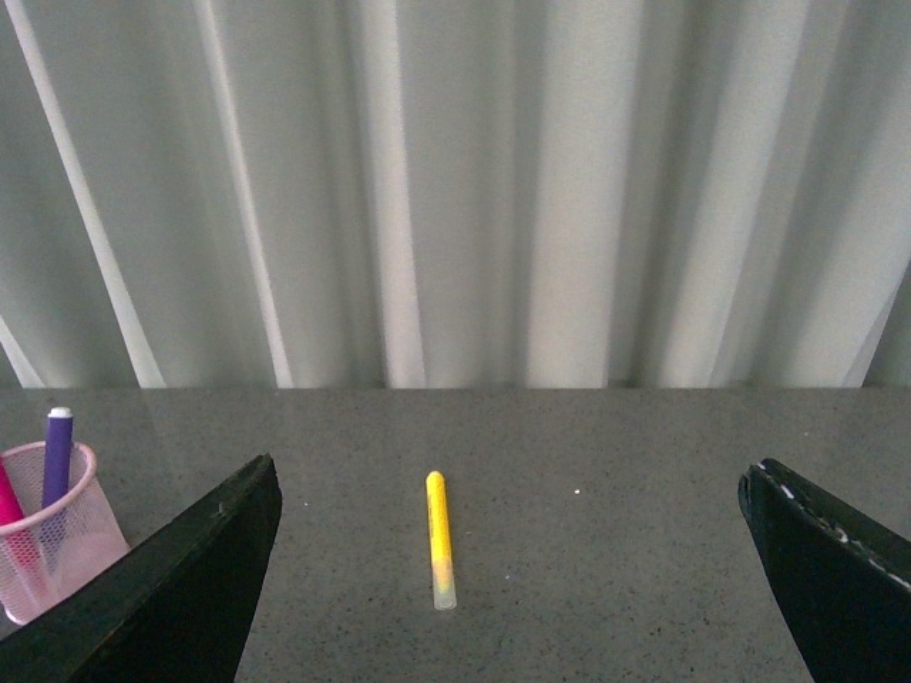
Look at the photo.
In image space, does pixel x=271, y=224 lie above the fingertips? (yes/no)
yes
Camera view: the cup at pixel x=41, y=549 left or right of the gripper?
left
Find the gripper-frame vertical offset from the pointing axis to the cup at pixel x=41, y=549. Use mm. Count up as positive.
-220
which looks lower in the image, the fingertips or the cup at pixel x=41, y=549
the cup at pixel x=41, y=549
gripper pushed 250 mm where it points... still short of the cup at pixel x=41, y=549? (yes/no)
no
